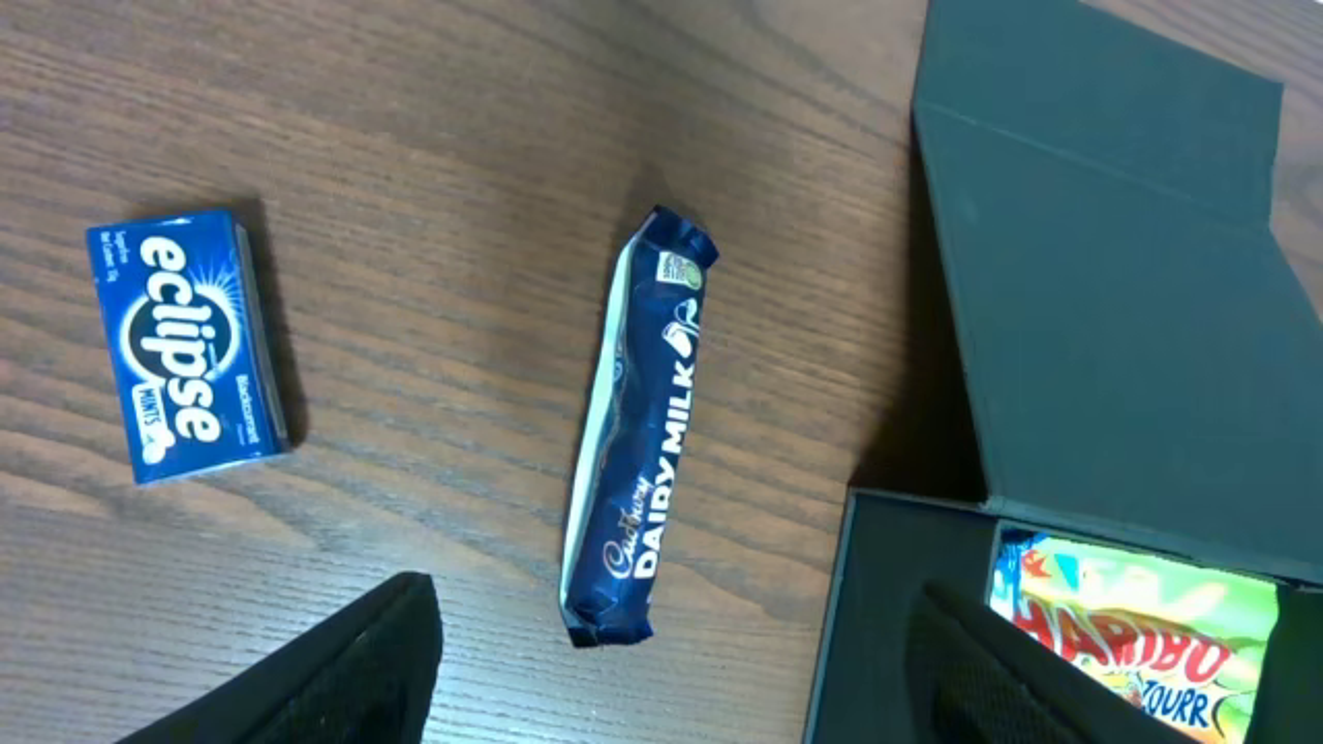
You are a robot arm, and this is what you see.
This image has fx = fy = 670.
Q1. Tell me the actual length of the Dairy Milk bar.
[A] 149mm [B] 256mm [C] 440mm
A1. [A] 149mm

Q2. Please tell me whether the container or the blue Eclipse box is farther from the camera.
[A] the blue Eclipse box [B] the container
A2. [B] the container

Q3. How far from the camera would you say the Dairy Milk bar is?
[A] 778mm [B] 416mm [C] 1454mm [D] 223mm
A3. [D] 223mm

Q4. How far are the blue Eclipse box located at (187,342) and the Dairy Milk bar located at (645,422) from each other?
[A] 237mm [B] 48mm [C] 139mm [D] 81mm
A4. [C] 139mm

